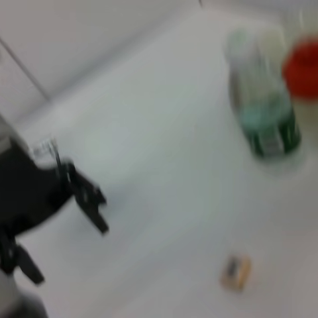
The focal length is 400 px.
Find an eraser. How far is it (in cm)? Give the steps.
Position in the image: (235, 273)
Opposite edges: (224, 267), (248, 276)
Apparent span = sqrt((248 - 224)**2 + (276 - 267)**2) = 26 px
Real span ~ 2.8 cm
Distance = focal length * real span / apparent span = 400 * 2.8 / 26 = 43.1 cm
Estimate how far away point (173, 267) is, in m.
0.459
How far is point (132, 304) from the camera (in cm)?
44.8
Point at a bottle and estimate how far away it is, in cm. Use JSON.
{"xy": [264, 112], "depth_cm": 41.0}
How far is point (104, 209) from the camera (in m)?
0.574
